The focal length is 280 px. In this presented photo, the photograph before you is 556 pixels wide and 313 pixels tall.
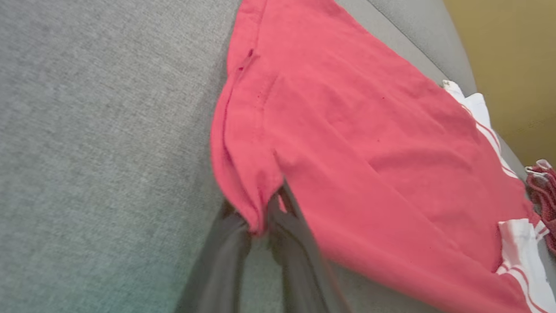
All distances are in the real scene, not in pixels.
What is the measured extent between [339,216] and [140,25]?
0.142 metres

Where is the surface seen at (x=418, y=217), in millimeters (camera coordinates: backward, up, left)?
(-190, -41, -93)

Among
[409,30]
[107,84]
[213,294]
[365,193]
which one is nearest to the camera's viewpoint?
[213,294]

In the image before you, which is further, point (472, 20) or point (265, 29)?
point (472, 20)

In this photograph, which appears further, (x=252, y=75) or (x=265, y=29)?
(x=265, y=29)

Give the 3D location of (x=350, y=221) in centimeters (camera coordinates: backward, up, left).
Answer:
(-15.7, -3.6, -4.0)

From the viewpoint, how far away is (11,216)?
83 mm

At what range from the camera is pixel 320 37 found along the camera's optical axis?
0.218 m

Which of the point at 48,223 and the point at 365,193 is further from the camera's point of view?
the point at 365,193

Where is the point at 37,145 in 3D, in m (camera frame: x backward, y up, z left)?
(-0.092, 0.004, 0.087)

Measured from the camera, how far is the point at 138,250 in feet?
0.337

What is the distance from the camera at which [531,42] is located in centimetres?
74.3

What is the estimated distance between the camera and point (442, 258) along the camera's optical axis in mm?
192

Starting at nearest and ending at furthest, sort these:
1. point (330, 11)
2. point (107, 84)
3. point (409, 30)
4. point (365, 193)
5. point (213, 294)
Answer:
point (213, 294)
point (107, 84)
point (365, 193)
point (330, 11)
point (409, 30)

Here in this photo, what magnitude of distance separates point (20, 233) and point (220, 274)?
0.250ft

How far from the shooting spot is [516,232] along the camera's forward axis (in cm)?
26.5

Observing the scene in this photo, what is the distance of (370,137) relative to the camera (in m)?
0.203

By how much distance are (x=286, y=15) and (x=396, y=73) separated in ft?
0.406

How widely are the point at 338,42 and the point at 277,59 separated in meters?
0.078

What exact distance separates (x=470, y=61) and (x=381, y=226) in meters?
0.926

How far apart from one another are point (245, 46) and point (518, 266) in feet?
0.983

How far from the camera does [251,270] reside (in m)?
0.126

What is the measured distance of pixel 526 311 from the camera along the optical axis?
0.233 metres
